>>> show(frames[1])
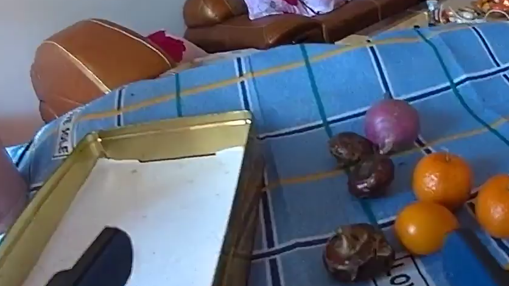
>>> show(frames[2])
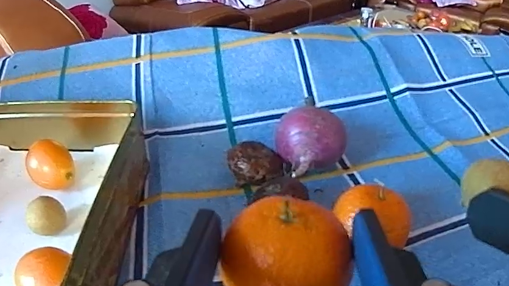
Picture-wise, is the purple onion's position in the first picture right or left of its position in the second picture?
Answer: right
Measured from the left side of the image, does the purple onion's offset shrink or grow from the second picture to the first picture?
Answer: grow
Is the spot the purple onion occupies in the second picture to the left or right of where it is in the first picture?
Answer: left
